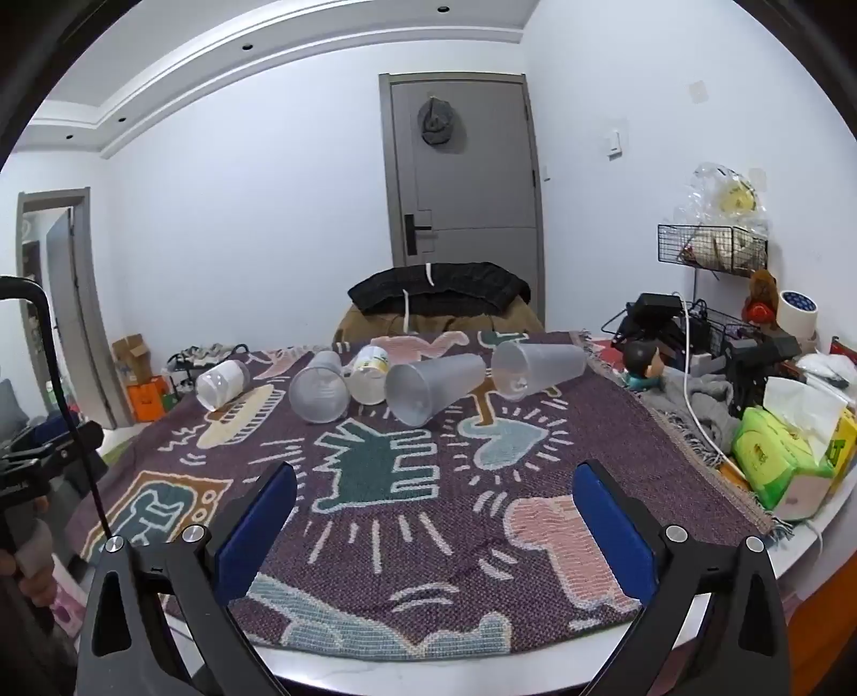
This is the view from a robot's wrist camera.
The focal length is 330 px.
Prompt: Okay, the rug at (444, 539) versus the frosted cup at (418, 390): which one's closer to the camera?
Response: The rug.

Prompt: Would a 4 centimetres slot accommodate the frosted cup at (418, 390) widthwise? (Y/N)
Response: N.

